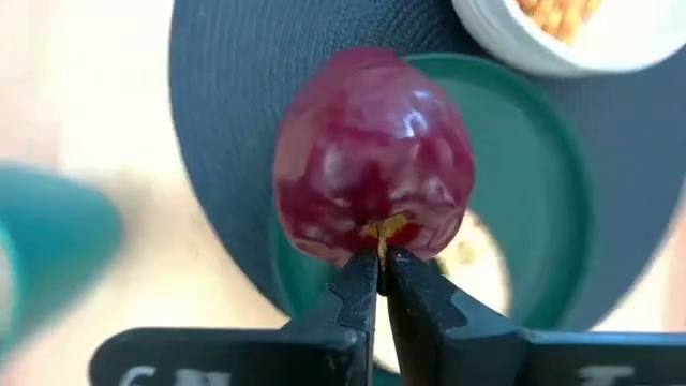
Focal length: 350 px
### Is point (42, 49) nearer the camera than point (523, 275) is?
Yes

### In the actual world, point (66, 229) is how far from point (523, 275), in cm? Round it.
25 centimetres

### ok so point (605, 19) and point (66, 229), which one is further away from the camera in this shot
Point (605, 19)

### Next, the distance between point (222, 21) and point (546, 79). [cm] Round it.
21 centimetres

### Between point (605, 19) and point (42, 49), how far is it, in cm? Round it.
33 centimetres

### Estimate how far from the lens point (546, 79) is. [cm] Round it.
24 centimetres

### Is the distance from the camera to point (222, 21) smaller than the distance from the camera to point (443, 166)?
No

